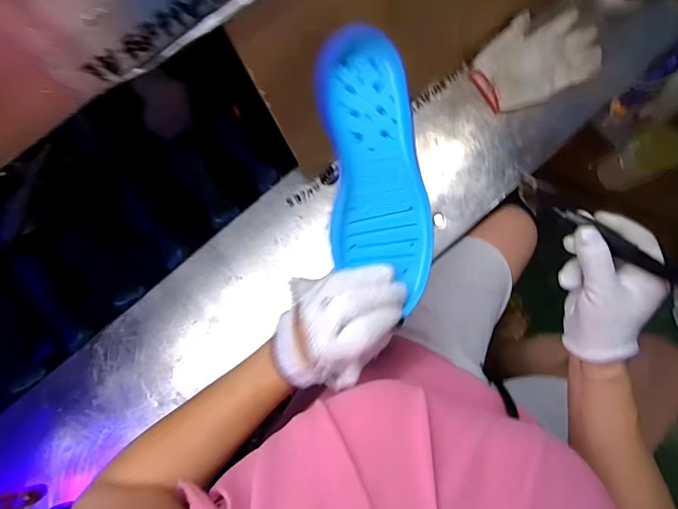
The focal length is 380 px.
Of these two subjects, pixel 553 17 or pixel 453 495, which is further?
pixel 553 17

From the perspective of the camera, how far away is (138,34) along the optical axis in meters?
0.243

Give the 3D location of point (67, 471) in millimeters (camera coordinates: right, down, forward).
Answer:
(-364, 291, 560)

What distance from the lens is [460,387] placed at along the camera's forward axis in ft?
1.243

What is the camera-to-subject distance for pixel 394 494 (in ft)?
0.788

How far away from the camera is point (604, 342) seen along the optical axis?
310 mm

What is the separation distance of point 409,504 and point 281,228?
400 mm

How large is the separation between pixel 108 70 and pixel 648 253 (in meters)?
0.422

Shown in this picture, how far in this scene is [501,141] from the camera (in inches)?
21.57

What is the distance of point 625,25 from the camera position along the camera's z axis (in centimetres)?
58.0

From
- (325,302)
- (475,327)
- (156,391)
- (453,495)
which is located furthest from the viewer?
(156,391)

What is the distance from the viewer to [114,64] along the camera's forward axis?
0.249m

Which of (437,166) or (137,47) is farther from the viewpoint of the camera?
(437,166)

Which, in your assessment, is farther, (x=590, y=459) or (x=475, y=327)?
(x=475, y=327)

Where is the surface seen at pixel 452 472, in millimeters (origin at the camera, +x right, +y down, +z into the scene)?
(75, 140, 252)

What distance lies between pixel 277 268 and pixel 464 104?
0.371 metres

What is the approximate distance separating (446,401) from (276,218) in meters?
0.347

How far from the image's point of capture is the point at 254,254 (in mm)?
568

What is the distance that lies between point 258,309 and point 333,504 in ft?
1.156

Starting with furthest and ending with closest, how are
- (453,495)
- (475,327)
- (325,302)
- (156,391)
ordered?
(156,391) → (475,327) → (325,302) → (453,495)

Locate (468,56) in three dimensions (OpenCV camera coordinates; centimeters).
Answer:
(20.1, -30.6, 56.3)

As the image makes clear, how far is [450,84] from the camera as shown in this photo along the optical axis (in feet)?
1.844

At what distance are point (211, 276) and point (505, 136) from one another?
477mm
